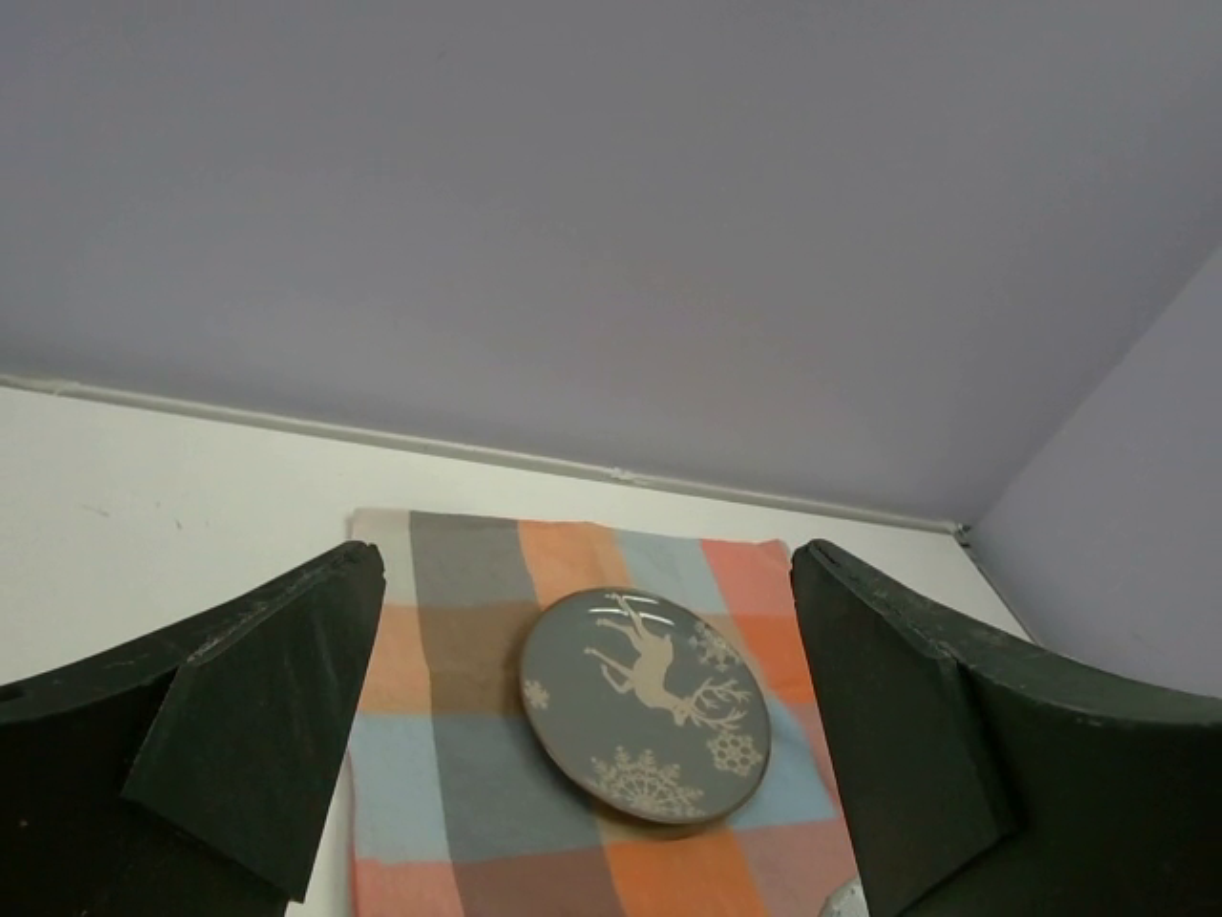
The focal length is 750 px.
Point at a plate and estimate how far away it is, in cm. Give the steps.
Position in the image: (642, 702)
Edges: (526, 646), (765, 766)
Size in pixels = √((765 - 526)² + (766 - 646)²) = 267 px
Physical size ≈ 21.1 cm
Distance from the camera = focal length · physical size / size in pixels = 750 · 21.1 / 267 = 59.3 cm
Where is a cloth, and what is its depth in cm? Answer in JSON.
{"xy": [468, 826], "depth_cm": 47.5}
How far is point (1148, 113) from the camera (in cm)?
70.3
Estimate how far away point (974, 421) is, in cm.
93.2
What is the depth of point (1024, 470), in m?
1.009
